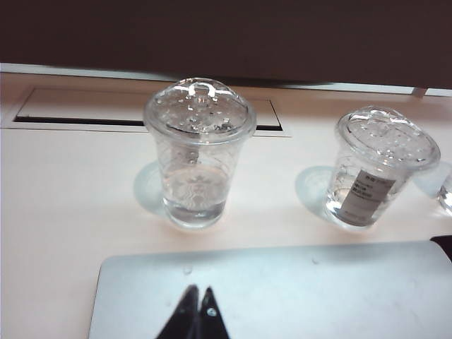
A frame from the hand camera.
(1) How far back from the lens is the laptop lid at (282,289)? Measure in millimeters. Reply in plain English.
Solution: Seen from the camera, the laptop lid at (282,289) lies at a depth of 269 mm.
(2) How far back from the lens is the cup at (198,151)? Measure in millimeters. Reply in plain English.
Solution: Seen from the camera, the cup at (198,151) lies at a depth of 254 mm.
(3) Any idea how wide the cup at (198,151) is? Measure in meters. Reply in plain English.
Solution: The width of the cup at (198,151) is 0.082 m.
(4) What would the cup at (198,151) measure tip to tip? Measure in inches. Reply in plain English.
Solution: From one end to the other, the cup at (198,151) is roughly 5.4 in.
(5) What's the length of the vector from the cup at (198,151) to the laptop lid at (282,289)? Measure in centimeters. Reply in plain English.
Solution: A straight line from the cup at (198,151) to the laptop lid at (282,289) would be 13.5 cm long.
